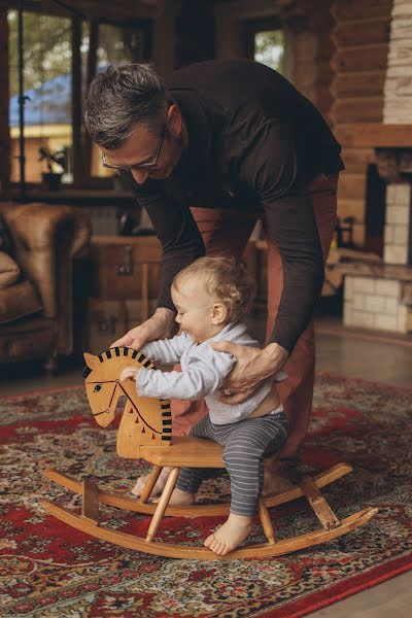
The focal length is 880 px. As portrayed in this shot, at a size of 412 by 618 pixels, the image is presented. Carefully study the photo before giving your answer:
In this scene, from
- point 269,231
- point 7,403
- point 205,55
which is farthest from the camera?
point 205,55

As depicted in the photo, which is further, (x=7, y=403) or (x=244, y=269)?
(x=7, y=403)

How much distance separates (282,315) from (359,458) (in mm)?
1075

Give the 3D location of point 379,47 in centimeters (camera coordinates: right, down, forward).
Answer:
(125, -189, 632)

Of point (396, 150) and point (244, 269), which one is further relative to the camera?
point (396, 150)

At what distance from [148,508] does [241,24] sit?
20.6ft

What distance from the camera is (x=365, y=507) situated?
2.41m

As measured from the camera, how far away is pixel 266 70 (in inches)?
84.5

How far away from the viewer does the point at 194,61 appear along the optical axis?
7.82 m

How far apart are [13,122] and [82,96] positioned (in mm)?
706

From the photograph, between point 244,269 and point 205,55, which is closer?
point 244,269

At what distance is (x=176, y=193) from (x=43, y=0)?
5082 millimetres

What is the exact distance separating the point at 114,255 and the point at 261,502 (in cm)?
279

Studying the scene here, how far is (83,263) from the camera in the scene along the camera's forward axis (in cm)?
431

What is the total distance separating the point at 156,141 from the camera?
183cm

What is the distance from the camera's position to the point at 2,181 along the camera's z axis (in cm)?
657

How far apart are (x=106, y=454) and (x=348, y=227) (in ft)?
13.3

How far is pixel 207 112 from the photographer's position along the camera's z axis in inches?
78.0

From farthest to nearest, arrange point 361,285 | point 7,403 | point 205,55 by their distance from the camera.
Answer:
point 205,55
point 361,285
point 7,403

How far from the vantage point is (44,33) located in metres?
6.98

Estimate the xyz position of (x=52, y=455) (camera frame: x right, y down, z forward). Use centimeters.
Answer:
(-50, 48, 286)

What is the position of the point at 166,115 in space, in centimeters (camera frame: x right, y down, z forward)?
(-8, -41, 184)

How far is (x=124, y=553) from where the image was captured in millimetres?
2059
